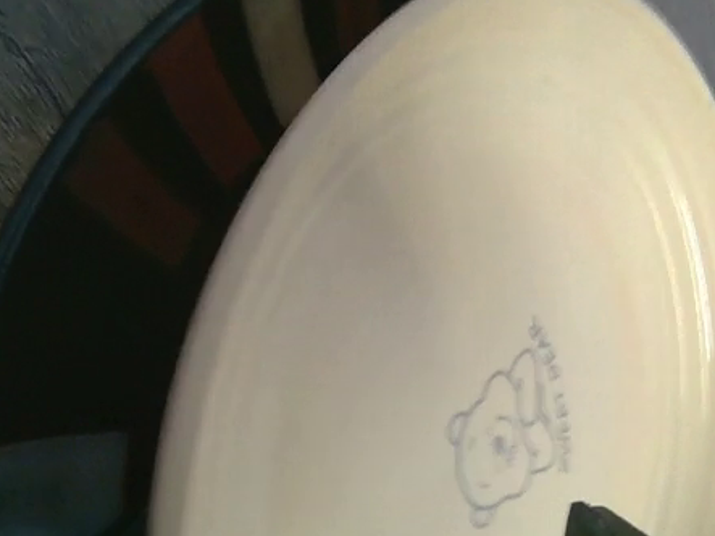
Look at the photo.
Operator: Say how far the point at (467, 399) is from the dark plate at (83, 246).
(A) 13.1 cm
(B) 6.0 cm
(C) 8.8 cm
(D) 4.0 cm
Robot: C
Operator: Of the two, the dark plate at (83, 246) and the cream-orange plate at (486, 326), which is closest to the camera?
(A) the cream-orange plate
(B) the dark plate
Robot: B
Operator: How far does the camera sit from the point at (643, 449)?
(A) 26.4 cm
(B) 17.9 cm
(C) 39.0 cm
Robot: B
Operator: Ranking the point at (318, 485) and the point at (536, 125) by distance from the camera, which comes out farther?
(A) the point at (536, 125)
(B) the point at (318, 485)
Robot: A
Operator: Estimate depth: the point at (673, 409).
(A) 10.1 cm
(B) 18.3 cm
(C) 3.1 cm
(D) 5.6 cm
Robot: B
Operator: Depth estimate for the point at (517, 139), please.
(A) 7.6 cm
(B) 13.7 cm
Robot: B
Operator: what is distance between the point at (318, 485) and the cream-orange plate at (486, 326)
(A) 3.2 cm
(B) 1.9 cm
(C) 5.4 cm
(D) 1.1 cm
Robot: C
